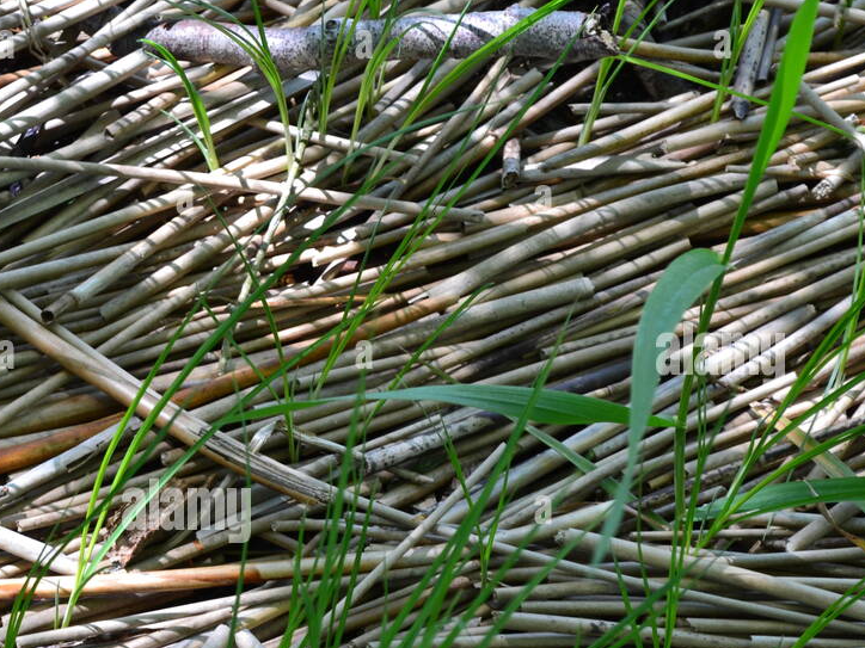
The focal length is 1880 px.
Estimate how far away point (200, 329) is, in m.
0.997
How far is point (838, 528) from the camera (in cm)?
94.1
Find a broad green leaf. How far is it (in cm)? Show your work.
Pixel: (650, 356)
Opposite edges: (596, 557), (689, 250)
Size in pixels = √((689 - 596)² + (557 - 250)²) = 321 px
Real size ≈ 12.3 cm
Depth = focal length × real size / size in pixels = 1880 × 12.3 / 321 = 72.0 cm
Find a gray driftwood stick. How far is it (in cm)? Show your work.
Pixel: (388, 34)
Opposite edges: (146, 38), (612, 38)
Size in pixels = 612 - 146 = 466 px
Real size ≈ 26.5 cm
Depth = focal length × real size / size in pixels = 1880 × 26.5 / 466 = 106.9 cm
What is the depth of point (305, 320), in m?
1.007
